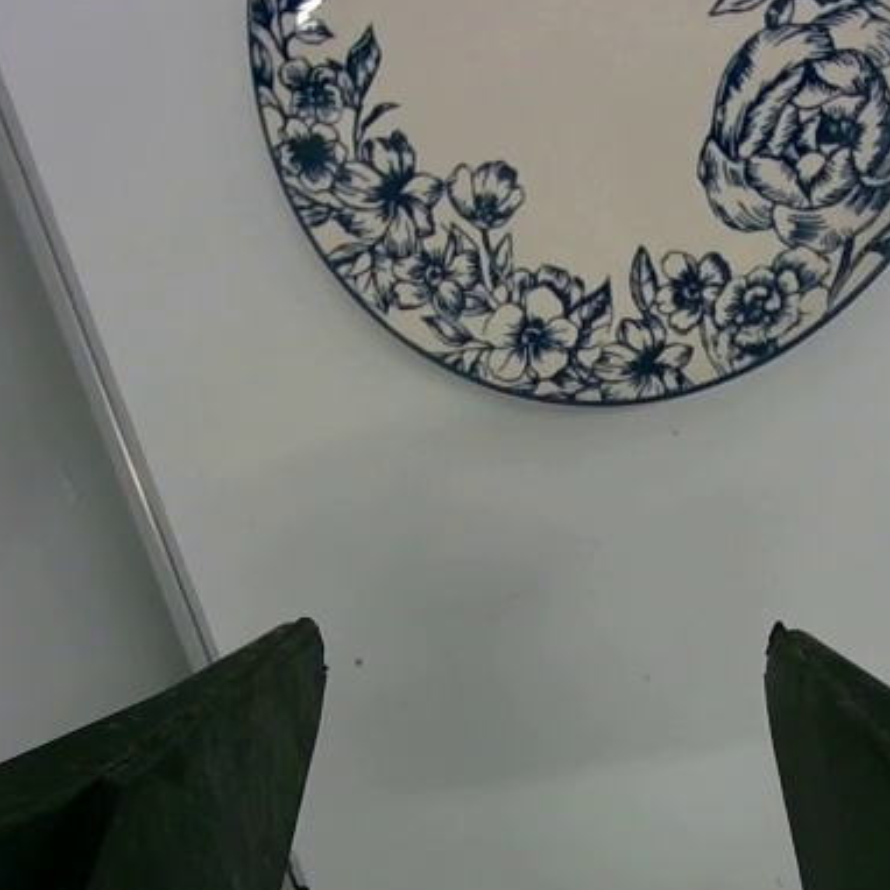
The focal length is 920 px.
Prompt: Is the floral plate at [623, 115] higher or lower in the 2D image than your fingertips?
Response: Higher

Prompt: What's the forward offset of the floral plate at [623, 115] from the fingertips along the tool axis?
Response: 0.193 m

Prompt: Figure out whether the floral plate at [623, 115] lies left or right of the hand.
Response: Right

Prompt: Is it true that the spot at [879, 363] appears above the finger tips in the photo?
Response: Yes

